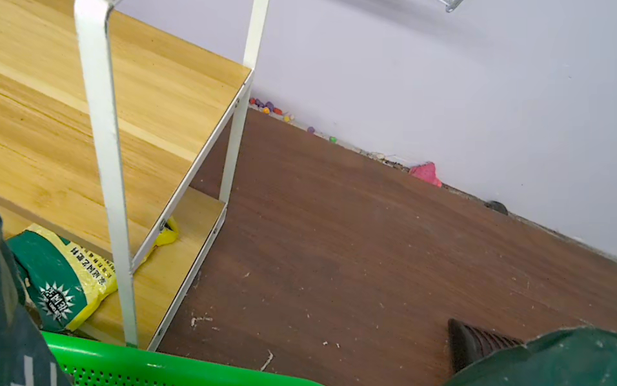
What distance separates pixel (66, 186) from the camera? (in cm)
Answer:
25.4 cm
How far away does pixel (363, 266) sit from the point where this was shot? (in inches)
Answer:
22.2 in
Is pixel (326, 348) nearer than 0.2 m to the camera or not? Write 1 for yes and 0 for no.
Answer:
0
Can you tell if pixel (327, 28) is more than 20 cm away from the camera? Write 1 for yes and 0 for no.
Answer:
1
